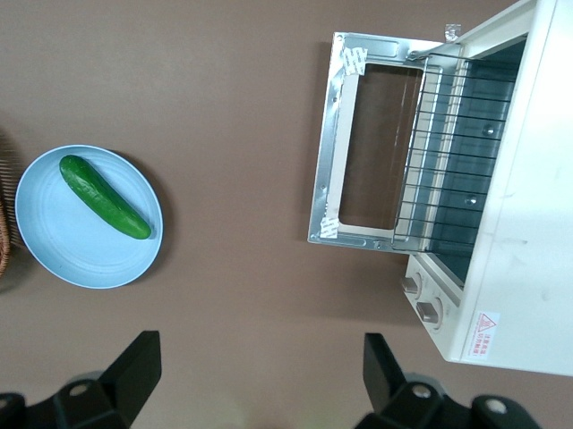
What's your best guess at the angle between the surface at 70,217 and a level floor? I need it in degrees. 2
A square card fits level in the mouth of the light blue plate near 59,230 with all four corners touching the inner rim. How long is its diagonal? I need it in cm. 21.1
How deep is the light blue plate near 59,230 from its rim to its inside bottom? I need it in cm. 2.3
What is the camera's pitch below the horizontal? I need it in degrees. 76
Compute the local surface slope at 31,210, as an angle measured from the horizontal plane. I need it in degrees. 30
